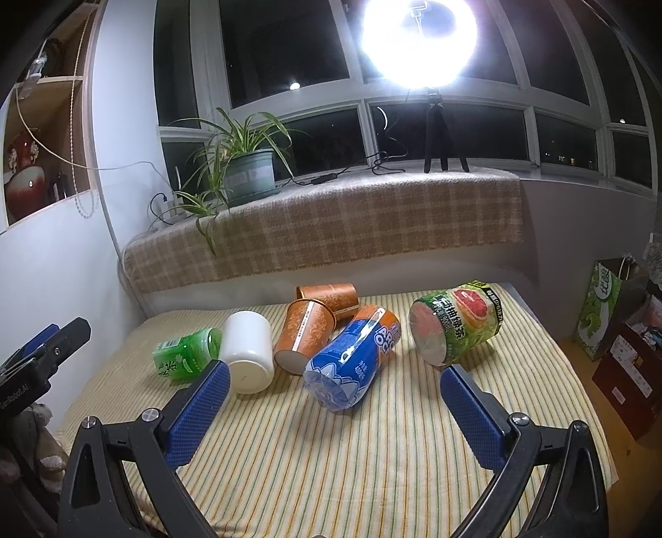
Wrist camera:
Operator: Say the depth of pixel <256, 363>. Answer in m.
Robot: 0.275 metres
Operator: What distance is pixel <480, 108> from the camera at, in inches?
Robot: 33.9 inches
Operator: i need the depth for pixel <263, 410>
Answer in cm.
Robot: 27.3 centimetres
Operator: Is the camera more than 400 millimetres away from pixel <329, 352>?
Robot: Nope
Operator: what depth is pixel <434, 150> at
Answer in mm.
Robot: 455 millimetres
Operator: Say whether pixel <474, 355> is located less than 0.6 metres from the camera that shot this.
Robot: Yep
